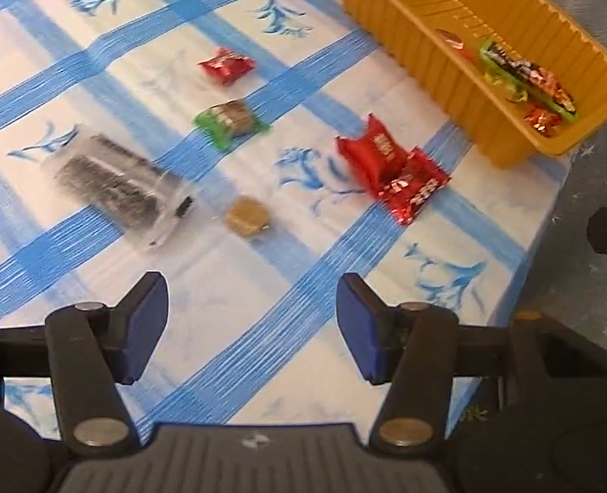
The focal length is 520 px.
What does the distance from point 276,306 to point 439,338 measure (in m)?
0.201

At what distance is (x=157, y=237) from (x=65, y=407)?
0.218 m

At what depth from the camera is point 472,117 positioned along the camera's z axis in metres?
0.374

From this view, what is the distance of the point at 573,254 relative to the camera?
0.794 meters

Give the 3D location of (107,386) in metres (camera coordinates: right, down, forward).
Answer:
(-0.029, 0.022, 0.074)

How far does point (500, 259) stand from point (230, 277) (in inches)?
7.15

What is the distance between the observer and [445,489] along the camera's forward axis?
56mm

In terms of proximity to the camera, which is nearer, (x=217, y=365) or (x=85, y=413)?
(x=85, y=413)

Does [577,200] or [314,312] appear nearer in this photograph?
[314,312]

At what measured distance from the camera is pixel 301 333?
28.5 cm

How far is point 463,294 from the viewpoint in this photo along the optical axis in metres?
0.317

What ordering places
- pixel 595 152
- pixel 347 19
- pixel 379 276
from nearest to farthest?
pixel 379 276 < pixel 347 19 < pixel 595 152

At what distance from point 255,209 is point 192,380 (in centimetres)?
10.7

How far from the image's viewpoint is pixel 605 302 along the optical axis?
0.787m

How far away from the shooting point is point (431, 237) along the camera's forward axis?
0.335 meters

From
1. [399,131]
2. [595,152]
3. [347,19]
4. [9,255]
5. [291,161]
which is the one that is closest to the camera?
[9,255]

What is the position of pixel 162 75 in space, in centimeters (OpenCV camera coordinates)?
(-10.1, -12.1, 34.6)

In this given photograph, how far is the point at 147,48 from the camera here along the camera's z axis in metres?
0.355

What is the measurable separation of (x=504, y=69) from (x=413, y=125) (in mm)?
122

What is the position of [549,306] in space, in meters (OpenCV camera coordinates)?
(0.453, 0.125, 0.880)

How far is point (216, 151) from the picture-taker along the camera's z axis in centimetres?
32.8

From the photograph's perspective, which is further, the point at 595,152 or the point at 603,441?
the point at 595,152

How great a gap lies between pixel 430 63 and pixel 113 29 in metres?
0.252
